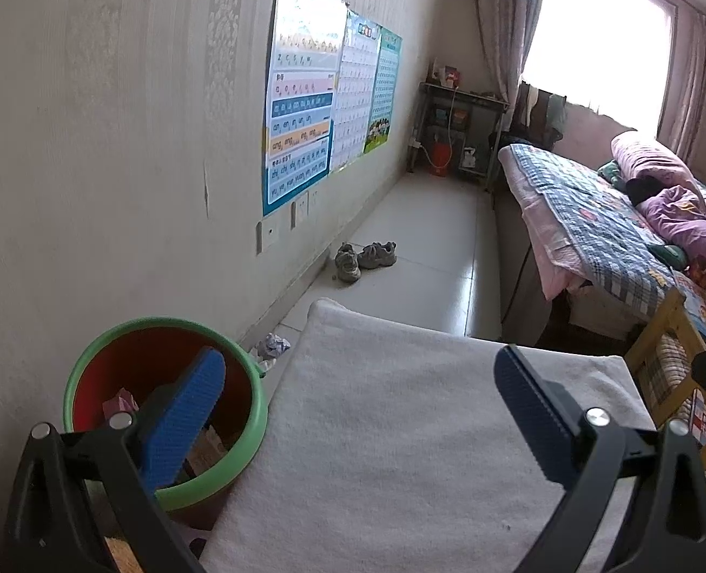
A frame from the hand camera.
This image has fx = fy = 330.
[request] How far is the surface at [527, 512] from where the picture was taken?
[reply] 25.3 cm
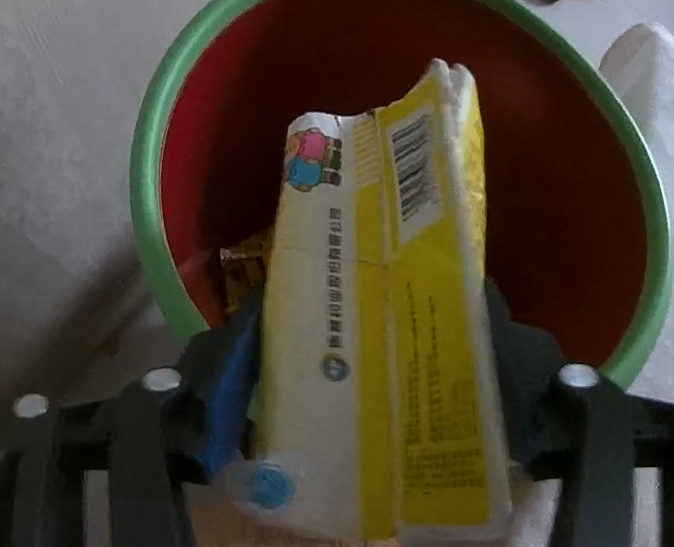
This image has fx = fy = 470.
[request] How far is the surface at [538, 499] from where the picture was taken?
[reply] 17.3 cm
